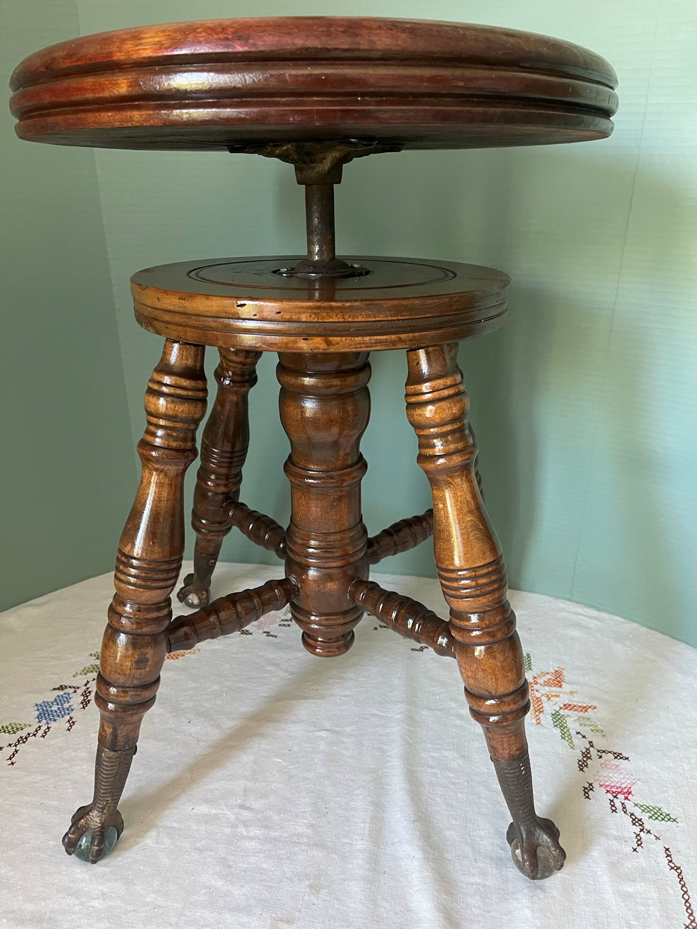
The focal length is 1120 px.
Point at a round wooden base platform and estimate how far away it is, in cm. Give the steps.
Pixel: (321, 303)
Opposite edges: (134, 303), (505, 306)
Span in pixels = √((505 − 134)² + (306 − 303)²) = 371 px
Physical span ≈ 23.4 cm
Depth = focal length × physical span / span in pixels = 1120 × 23.4 / 371 = 70.6 cm
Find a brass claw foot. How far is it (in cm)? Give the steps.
Pixel: (101, 809)
Opposite edges: (83, 860), (119, 751)
Span in pixels = √((119 − 83)² + (860 − 751)²) = 115 px
Physical span ≈ 8.2 cm
Depth = focal length × physical span / span in pixels = 1120 × 8.2 / 115 = 79.9 cm
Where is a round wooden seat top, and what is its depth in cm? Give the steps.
Pixel: (313, 86)
Opposite edges: (11, 86), (615, 82)
Span in pixels = √((615 − 11)² + (86 − 82)²) = 604 px
Physical span ≈ 33.0 cm
Depth = focal length × physical span / span in pixels = 1120 × 33.0 / 604 = 61.2 cm
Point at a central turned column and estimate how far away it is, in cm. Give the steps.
Pixel: (326, 492)
Opposite edges: (323, 352), (329, 656)
Span in pixels = √((329 − 323)² + (656 − 352)²) = 304 px
Physical span ≈ 23.7 cm
Depth = focal length × physical span / span in pixels = 1120 × 23.7 / 304 = 87.3 cm
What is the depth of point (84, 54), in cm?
61.9
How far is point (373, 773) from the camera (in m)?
0.891
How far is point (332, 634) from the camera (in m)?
0.902
